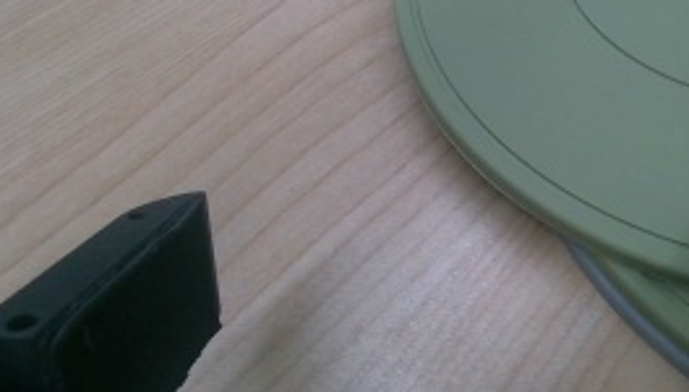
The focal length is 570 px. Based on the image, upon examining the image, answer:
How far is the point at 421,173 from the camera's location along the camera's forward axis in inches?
4.94

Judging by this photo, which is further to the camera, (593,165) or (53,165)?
(53,165)

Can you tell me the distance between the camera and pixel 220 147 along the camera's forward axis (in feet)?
0.46

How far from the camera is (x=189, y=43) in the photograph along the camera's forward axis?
0.16 meters

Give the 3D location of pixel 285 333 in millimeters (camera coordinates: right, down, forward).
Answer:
(-11, 27, 116)

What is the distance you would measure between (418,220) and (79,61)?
0.336ft

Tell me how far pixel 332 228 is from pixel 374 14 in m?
0.06

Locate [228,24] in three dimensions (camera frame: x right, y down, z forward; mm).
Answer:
(-30, -46, 156)

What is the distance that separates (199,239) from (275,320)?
0.04 meters

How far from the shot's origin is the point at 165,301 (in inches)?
3.04

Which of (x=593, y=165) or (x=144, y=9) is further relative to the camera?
(x=144, y=9)

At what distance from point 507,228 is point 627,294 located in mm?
27

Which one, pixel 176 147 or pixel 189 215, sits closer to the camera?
pixel 189 215

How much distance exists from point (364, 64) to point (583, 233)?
2.75 inches

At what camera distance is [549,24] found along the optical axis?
0.11m

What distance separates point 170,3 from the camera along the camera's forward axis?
16.4 centimetres

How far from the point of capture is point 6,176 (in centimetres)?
14.6

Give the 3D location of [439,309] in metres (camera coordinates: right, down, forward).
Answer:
(0.019, 0.022, 0.111)

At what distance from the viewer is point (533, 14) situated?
0.11 m

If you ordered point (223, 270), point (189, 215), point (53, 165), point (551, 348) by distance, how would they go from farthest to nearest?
point (53, 165) > point (223, 270) > point (551, 348) > point (189, 215)

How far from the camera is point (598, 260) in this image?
0.10 m

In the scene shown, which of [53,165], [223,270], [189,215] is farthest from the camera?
[53,165]

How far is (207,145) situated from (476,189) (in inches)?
2.53
